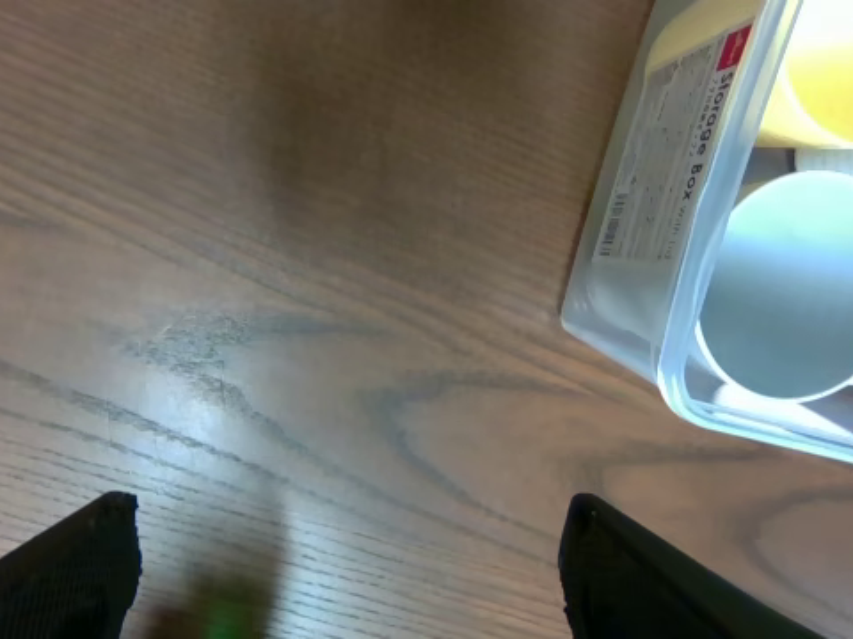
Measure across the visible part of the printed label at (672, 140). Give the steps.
True size: about 7.4 cm
Edges: (636, 259), (701, 47)
Apparent size = sqrt((701 - 636)^2 + (259 - 47)^2) = 222 px
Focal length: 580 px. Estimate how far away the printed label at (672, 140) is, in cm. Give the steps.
Depth = focal length * true size / apparent size = 580 * 7.4 / 222 = 19.3 cm
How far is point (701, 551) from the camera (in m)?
0.303
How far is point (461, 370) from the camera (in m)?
0.272
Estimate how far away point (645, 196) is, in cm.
20.8
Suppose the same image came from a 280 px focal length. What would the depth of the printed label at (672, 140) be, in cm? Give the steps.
Depth = focal length * true size / apparent size = 280 * 7.4 / 222 = 9.3 cm
